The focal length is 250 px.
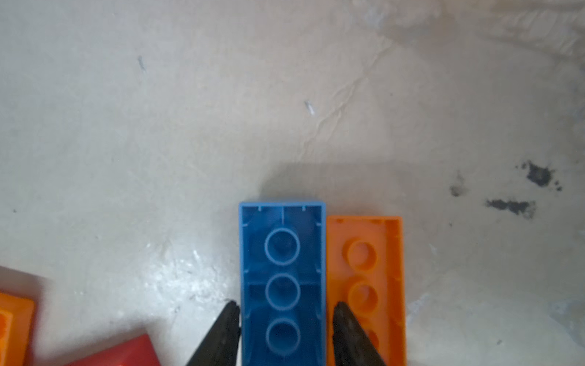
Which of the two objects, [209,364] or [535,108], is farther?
[535,108]

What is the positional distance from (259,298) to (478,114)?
0.122 metres

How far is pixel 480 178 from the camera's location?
11.8 centimetres

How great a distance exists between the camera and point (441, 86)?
115 mm

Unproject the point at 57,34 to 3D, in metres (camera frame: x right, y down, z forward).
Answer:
(-0.106, -0.062, 0.108)

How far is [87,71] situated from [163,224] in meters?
0.073

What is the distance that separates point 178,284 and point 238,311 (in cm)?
4.4

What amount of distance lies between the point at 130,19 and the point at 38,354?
0.158 m

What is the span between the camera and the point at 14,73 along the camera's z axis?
4.29 inches

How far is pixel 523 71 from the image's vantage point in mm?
115

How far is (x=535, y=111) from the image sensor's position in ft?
0.383

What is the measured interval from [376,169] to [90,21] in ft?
0.474

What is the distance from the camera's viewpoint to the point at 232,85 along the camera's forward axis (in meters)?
0.112

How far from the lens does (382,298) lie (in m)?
0.101

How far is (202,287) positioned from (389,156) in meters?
0.106

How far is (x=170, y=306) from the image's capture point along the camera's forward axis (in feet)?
0.392

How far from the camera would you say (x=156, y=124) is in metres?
0.113

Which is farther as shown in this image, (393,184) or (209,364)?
(393,184)

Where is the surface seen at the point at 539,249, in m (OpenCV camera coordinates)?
(0.119, 0.030, 0.122)

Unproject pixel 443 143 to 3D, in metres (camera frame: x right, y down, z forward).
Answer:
(0.070, -0.017, 0.117)

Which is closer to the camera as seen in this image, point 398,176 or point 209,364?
point 209,364
